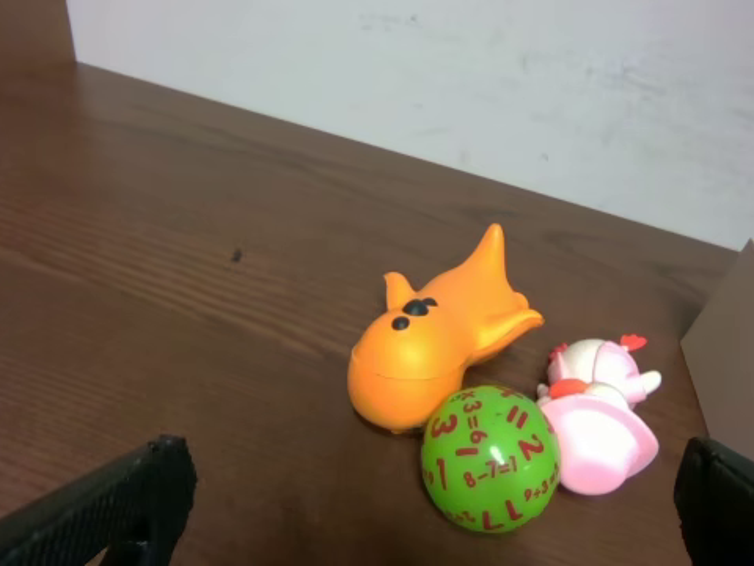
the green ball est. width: 0.06 m.
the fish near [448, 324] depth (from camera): 0.27 m.
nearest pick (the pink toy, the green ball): The green ball.
